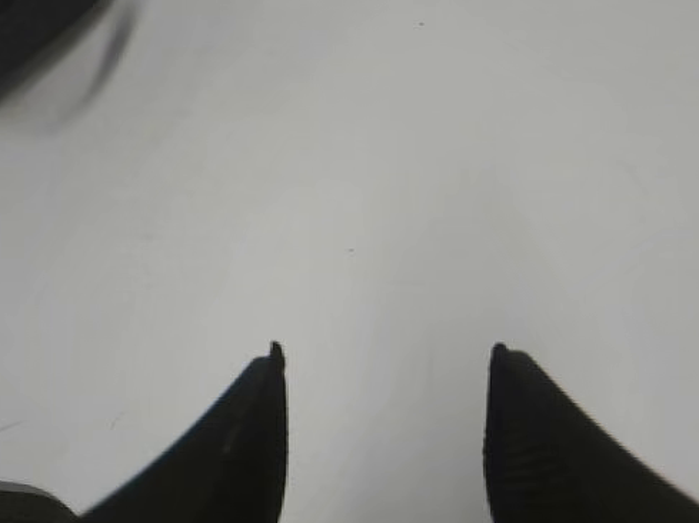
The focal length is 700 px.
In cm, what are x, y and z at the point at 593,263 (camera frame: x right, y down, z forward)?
(14.1, 0.1, 39.7)

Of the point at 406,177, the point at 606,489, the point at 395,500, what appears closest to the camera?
the point at 606,489

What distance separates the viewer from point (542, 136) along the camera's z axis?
17.74 inches

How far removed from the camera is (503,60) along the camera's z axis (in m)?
0.491

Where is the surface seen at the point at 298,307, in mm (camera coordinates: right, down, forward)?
(-28, 25, 384)

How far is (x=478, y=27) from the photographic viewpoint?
51.0 centimetres

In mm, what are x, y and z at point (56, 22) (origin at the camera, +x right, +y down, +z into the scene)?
(-192, -158, 478)

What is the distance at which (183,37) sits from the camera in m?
0.502

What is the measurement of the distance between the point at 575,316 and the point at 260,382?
0.991 ft

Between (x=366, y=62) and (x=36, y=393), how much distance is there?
294mm

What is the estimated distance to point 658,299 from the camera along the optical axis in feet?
1.260

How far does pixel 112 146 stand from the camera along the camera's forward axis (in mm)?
448

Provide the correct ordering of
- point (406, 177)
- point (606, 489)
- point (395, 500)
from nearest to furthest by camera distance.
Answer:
point (606, 489)
point (395, 500)
point (406, 177)

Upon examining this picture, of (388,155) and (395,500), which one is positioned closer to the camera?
(395,500)

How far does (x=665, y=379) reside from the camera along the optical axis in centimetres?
35.8

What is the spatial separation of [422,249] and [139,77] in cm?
23.0

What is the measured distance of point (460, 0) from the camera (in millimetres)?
526

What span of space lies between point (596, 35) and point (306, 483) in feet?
1.241

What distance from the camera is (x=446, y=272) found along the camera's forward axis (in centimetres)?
39.5

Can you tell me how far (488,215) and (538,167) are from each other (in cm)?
5.1

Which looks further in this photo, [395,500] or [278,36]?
[278,36]

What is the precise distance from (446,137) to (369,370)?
0.171 m
